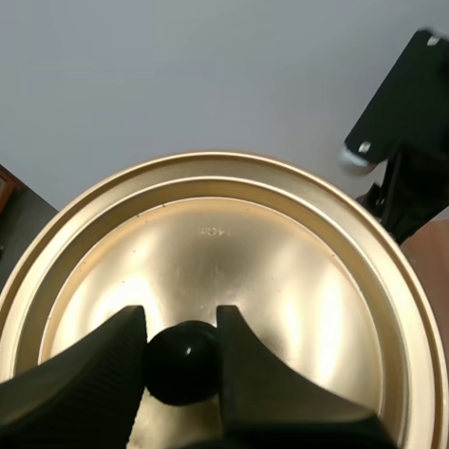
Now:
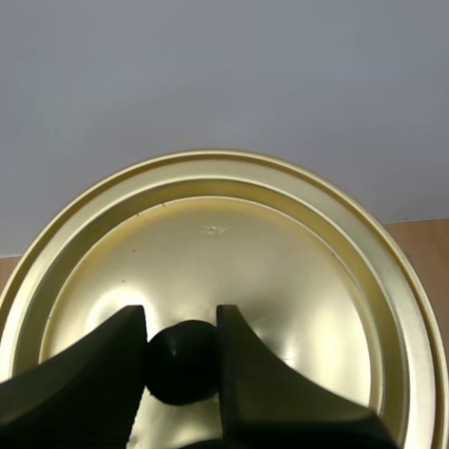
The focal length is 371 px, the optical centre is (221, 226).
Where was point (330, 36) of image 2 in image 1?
[368, 98]
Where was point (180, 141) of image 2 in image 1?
[302, 162]
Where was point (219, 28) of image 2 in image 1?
[314, 103]
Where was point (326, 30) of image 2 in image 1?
[365, 96]
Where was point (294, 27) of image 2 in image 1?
[349, 97]
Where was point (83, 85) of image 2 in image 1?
[255, 137]
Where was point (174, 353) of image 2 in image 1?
moved
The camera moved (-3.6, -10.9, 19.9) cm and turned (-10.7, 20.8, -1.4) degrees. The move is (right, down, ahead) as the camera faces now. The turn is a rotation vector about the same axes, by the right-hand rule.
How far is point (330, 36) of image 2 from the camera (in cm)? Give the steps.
Same point in image 1: (368, 98)
Lens distortion: small
With the camera's turn undone = (368, 98) rotated by (10.7, -20.8, 1.4) degrees = (236, 29)
Disparity in x = 236 − 330 = -94 px
Pixels from centre = 236 − 221 = 15 px
Depth = (focal length × move right − pixels from centre × move ahead) / disparity = (371 × (-3.6) − 15 × 19.9) / (-94) = (-1335.6 − 298.5) / (-94) = -1634.1 / (-94) = 17.4 cm
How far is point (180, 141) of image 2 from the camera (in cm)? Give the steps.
Same point in image 1: (302, 162)
Lens distortion: small
With the camera's turn undone = (302, 162) rotated by (10.7, -20.8, 1.4) degrees = (168, 89)
Disparity in y = 89 − 141 = -52 px
Pixels from centre = 89 − 226 = -137 px
Depth = (focal length × move down − pixels from centre × move ahead) / disparity = (371 × (-10.9) − (-137) × 19.9) / (-52) = (-4043.9 − (-2726.3)) / (-52) = -1317.6 / (-52) = 25.3 cm
